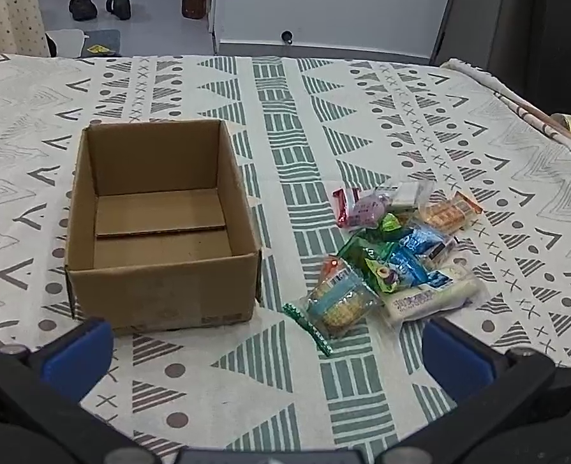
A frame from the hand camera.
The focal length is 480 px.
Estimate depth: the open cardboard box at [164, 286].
37 centimetres
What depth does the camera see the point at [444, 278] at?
48 centimetres
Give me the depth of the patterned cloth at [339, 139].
69 centimetres
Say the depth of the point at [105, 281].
34 centimetres
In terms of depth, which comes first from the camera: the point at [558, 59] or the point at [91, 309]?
the point at [91, 309]
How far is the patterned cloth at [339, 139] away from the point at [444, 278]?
29 centimetres
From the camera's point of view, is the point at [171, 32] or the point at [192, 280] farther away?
the point at [171, 32]
